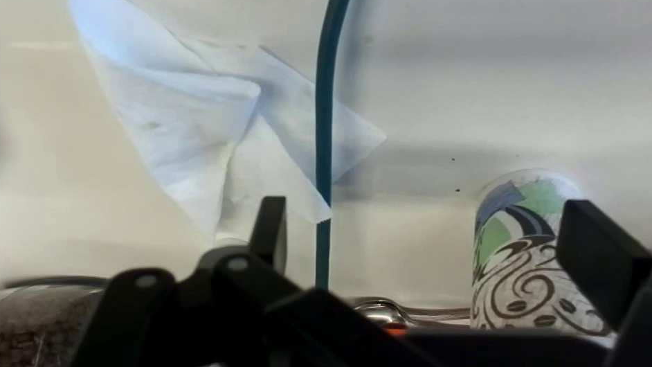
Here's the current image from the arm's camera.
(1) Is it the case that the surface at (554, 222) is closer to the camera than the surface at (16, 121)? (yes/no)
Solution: Yes.
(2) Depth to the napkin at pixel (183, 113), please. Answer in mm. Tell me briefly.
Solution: 277 millimetres from the camera.
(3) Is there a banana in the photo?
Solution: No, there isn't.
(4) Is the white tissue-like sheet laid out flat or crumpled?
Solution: It is crumpled and loosely folded.
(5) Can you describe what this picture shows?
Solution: A black gripper reaches over a pale surface, with a crumpled white tissue-like sheet at the upper left and a dark teal cable or tube running down the middle. At the right is a patterned cup-like object with brown swirls and patches of green and blue. Along the bottom, partly hidden by the gripper, are a shiny metal object and something brown in what looks like clear wrapping.
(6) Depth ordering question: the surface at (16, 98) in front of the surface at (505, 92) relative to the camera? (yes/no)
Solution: No.
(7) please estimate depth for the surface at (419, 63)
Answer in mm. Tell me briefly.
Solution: 251 millimetres or so.
